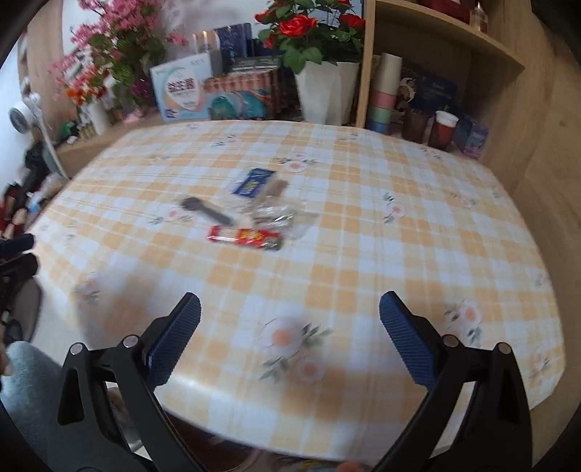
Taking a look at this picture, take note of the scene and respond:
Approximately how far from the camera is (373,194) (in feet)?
1.041

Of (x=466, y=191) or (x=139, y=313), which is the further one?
(x=466, y=191)

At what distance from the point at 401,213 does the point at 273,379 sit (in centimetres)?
26.5

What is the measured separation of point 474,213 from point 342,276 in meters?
0.292

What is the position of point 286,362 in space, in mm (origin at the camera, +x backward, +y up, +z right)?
(-169, -111, -4)

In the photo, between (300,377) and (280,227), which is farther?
(280,227)

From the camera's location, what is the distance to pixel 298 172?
353mm

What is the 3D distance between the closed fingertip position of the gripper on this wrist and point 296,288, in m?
0.090

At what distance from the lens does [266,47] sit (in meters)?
0.574

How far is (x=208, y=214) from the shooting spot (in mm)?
287

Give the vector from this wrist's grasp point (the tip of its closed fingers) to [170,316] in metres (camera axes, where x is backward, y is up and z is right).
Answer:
(0.046, -0.001, -0.055)

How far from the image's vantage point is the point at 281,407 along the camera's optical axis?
14.2cm

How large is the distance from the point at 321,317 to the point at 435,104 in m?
0.801

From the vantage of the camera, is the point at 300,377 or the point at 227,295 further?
the point at 227,295

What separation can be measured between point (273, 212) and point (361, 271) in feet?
0.404

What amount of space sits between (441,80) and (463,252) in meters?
0.665

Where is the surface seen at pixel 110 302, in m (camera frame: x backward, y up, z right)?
(-0.194, -0.084, -0.218)

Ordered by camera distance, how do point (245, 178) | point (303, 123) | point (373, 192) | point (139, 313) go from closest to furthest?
point (139, 313)
point (245, 178)
point (373, 192)
point (303, 123)

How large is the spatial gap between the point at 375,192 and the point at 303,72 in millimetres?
352

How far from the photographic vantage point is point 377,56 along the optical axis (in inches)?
14.83

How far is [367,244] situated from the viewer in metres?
0.255

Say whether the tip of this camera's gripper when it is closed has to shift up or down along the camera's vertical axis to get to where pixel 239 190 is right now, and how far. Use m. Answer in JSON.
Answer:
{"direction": "up", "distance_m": 0.091}

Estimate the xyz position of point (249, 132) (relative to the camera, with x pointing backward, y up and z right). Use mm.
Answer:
(-471, 229, -96)

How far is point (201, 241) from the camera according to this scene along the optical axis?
25.9 centimetres

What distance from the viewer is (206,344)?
177 millimetres

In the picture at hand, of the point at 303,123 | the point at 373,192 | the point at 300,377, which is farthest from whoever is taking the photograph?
the point at 303,123

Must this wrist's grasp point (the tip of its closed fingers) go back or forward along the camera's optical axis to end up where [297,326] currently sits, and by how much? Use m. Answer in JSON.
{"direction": "forward", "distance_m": 0.063}
